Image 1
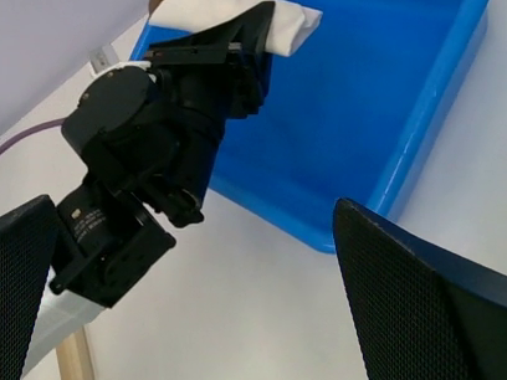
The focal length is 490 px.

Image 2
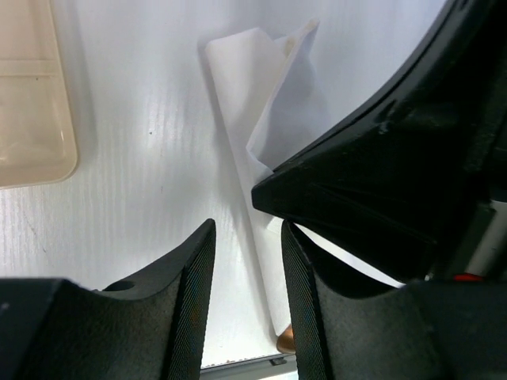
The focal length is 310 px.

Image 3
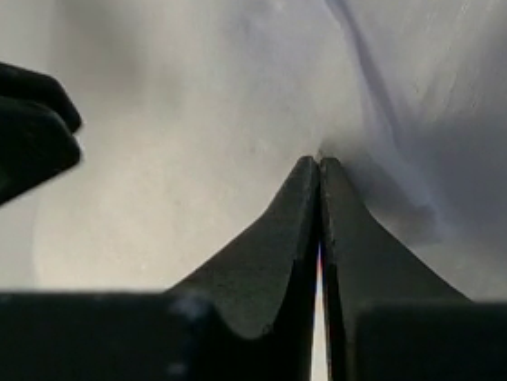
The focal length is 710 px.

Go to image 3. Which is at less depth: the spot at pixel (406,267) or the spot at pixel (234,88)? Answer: the spot at pixel (406,267)
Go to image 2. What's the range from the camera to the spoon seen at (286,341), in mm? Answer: approx. 218 mm
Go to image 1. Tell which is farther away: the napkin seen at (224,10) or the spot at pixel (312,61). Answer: the spot at pixel (312,61)
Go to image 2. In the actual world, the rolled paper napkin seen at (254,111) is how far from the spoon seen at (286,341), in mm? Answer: approx. 159 mm
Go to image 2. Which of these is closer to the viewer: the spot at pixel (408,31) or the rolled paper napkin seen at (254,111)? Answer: the rolled paper napkin seen at (254,111)
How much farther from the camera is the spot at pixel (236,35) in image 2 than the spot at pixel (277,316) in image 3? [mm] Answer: 102 mm
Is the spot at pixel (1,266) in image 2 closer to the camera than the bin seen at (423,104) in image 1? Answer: yes
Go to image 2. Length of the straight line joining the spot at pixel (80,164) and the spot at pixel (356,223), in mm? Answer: approx. 137 mm
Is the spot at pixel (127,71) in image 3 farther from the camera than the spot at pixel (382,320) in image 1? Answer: yes
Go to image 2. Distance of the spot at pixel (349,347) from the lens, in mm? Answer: approx. 58 mm
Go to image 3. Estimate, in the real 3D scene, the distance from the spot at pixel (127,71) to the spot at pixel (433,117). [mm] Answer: approx. 86 mm
